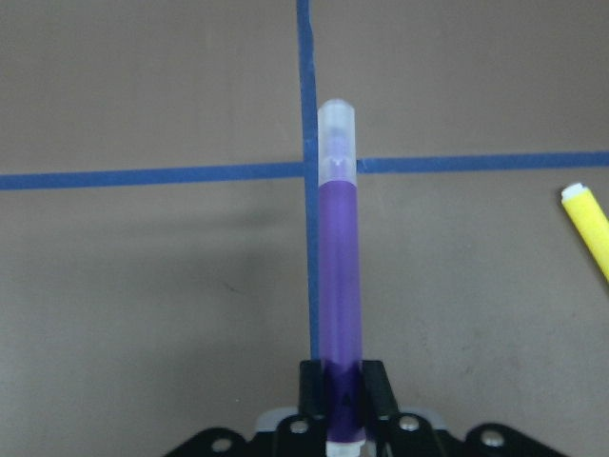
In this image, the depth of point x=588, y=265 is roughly twenty-seven centimetres.
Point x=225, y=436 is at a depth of eleven centimetres.
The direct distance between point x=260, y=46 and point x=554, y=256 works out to twenty-three centimetres.
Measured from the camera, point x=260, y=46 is thirty centimetres away.
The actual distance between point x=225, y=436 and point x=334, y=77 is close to twenty-five centimetres.
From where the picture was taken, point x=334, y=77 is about thirty centimetres away.
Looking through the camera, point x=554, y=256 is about twenty-seven centimetres away.
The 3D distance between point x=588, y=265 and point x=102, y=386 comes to thirty centimetres.
